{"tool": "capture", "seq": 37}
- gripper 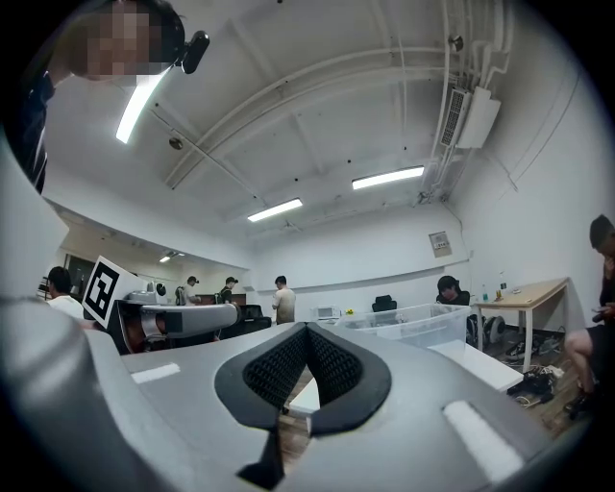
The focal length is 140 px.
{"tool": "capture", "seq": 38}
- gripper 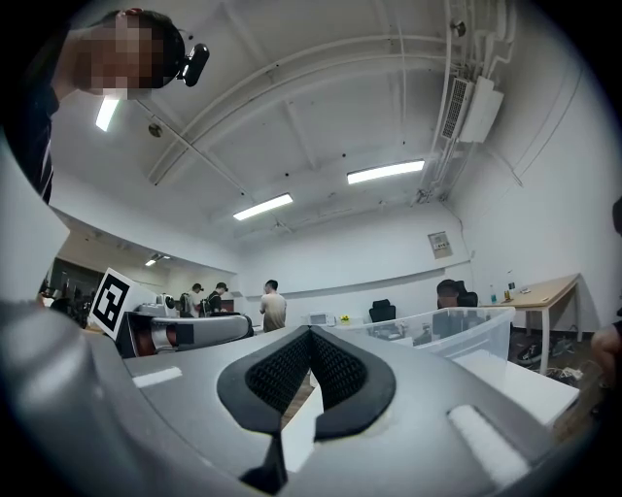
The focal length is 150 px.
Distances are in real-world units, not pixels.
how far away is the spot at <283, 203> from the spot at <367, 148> About 5.6ft, straight-line.
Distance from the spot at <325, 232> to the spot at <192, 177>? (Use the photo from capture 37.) roughly 10.5ft
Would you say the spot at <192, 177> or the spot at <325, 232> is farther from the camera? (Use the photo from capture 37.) The farther one is the spot at <325, 232>.
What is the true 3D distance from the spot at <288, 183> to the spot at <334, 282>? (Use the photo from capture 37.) The distance is about 8.0ft.
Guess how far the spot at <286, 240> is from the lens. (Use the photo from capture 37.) Close to 13.6ft.
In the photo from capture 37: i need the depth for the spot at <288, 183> The camera is 9.2ft from the spot at <288, 183>.
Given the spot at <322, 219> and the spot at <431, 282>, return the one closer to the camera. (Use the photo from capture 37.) The spot at <431, 282>, by the look of it.
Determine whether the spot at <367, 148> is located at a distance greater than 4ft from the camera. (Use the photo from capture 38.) yep
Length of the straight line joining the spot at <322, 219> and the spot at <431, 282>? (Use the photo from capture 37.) About 9.6ft, straight-line.
